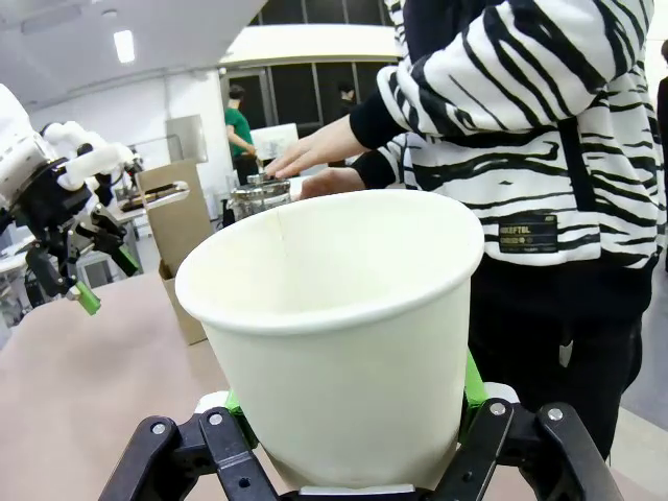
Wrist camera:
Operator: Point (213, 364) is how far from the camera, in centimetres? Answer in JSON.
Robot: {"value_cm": 40.8}
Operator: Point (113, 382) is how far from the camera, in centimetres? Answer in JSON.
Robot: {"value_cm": 38.6}
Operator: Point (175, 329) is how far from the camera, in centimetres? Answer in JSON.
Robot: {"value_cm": 50.4}
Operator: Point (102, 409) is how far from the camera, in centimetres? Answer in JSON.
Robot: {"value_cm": 33.6}
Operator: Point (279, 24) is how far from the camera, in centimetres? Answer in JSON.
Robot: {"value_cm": 556.3}
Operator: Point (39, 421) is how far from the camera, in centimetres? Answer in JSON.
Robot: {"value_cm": 30.9}
